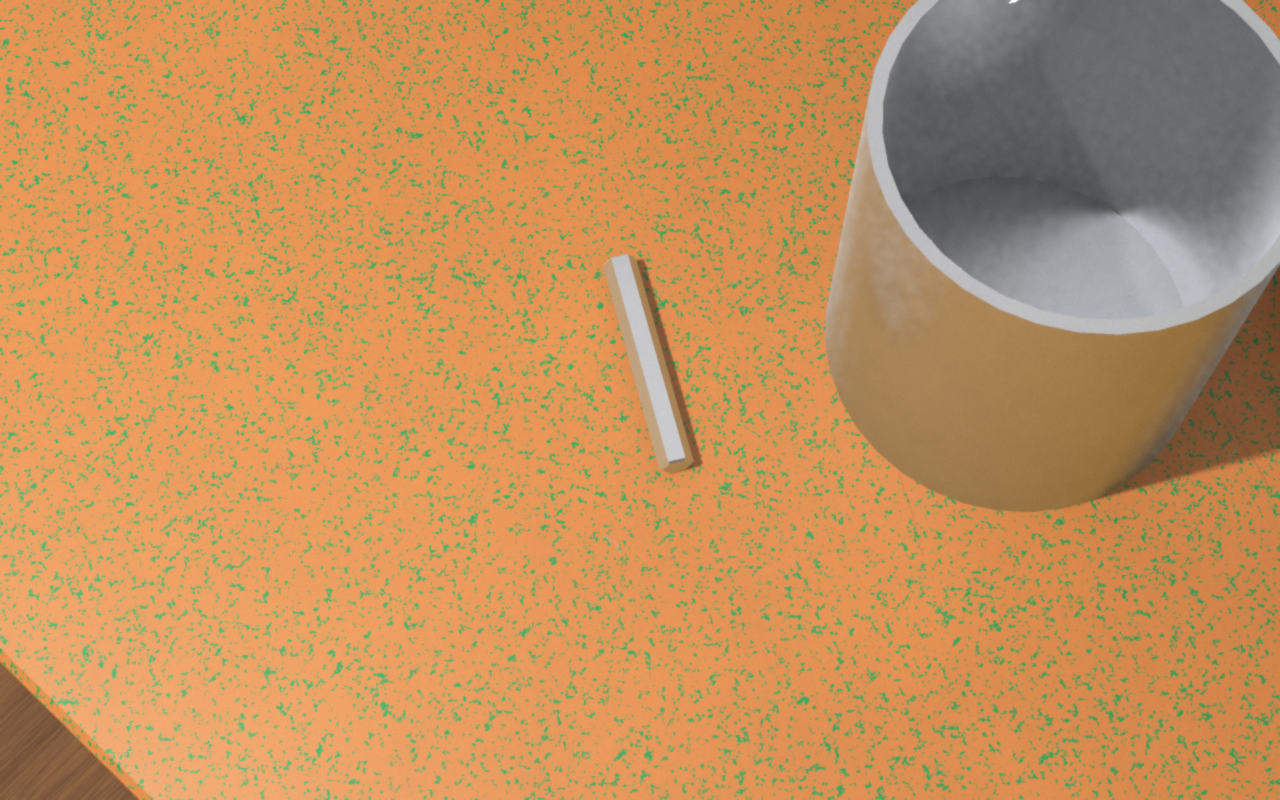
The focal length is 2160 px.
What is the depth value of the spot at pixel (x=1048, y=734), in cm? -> 47.0 cm
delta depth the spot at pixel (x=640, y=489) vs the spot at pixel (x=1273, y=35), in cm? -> 6.5 cm
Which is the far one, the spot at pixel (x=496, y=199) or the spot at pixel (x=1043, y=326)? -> the spot at pixel (x=496, y=199)
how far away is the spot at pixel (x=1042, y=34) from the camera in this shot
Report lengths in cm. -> 46.2 cm
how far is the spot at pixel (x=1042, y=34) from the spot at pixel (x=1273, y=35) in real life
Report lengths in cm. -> 5.3 cm
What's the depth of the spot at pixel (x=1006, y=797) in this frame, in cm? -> 46.5 cm
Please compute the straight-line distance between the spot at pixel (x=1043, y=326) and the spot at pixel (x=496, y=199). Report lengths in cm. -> 16.5 cm
